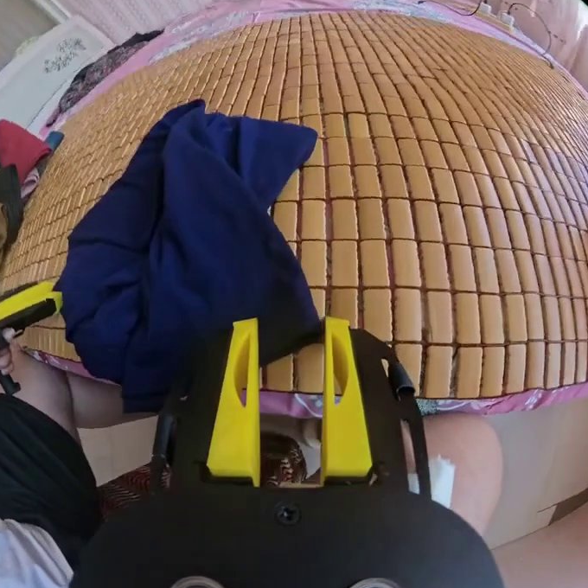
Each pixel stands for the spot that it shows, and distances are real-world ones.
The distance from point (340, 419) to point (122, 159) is 42.7 cm.
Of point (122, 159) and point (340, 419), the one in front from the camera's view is point (340, 419).
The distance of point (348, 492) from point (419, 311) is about 14.1 cm.
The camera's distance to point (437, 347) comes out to 14.9 cm.
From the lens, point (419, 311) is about 15.7 cm away.
